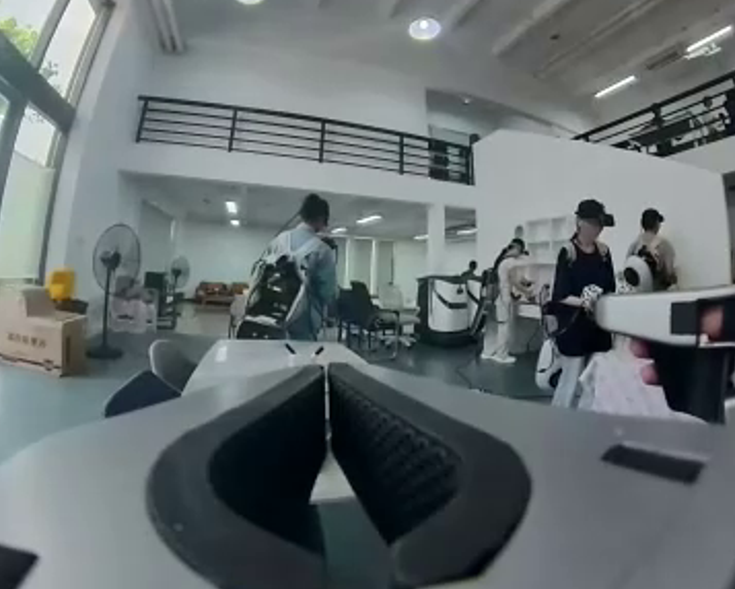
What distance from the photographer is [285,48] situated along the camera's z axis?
158.55 inches

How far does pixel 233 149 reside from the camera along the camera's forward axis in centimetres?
402.5

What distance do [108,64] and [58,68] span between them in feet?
2.142

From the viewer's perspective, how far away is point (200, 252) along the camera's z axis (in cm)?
657.0

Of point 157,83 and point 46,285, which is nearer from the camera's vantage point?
point 46,285

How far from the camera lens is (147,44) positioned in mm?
2974

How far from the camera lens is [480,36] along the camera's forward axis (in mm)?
4741

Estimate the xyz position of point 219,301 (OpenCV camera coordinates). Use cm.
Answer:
(-341.2, 28.9, 684.3)

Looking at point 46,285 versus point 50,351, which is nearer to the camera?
point 50,351

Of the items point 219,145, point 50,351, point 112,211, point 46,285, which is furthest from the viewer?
point 219,145

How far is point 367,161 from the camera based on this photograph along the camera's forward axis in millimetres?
4812

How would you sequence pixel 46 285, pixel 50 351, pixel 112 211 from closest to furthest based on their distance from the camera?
pixel 50 351 < pixel 46 285 < pixel 112 211

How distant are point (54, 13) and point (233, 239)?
572.6 centimetres

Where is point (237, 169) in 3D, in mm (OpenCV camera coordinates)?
(-1870, -1749, 3957)

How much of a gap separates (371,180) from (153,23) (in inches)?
172.01

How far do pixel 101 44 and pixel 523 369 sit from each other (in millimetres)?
6514

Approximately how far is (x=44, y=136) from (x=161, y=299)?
12.157 ft

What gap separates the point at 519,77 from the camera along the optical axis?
5694mm

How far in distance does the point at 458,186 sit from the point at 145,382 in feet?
17.958

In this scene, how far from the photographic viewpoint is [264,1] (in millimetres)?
3564

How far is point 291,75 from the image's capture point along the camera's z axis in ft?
13.654

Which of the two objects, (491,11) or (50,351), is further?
(491,11)

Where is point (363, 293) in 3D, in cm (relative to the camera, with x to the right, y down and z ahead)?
(-4.6, -0.8, 372.7)
